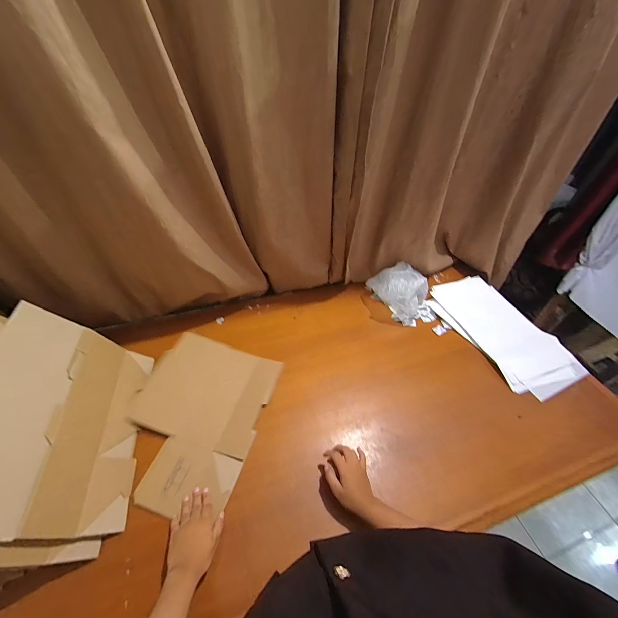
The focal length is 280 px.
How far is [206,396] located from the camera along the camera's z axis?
2.399 ft

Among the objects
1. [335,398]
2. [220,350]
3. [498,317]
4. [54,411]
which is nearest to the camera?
[54,411]

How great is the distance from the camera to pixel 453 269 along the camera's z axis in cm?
109.0

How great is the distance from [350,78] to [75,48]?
0.452 meters

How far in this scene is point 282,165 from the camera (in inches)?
25.78

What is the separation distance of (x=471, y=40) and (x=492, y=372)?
0.754 metres

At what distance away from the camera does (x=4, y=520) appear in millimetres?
426

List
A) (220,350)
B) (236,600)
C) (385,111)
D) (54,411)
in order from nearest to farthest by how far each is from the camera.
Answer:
(236,600), (54,411), (385,111), (220,350)

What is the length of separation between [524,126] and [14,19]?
3.206 feet

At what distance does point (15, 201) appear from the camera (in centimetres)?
55.4

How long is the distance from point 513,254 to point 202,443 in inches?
45.36

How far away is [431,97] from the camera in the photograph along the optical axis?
62.1 centimetres

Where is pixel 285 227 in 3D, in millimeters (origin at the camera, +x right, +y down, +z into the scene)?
(-66, -225, 776)

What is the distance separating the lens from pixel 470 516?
54.5 cm

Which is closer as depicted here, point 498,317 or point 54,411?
point 54,411

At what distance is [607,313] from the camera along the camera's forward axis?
34.56 inches

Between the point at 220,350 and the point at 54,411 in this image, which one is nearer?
the point at 54,411

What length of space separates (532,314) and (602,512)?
43.03 inches

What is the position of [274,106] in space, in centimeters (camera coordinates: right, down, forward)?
(-6.9, -40.7, 56.3)

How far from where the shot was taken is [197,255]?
710 millimetres

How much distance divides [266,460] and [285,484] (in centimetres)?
6.3

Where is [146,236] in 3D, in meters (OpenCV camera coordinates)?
(-0.373, -0.167, 0.643)

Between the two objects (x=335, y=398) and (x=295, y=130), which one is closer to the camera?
(x=295, y=130)
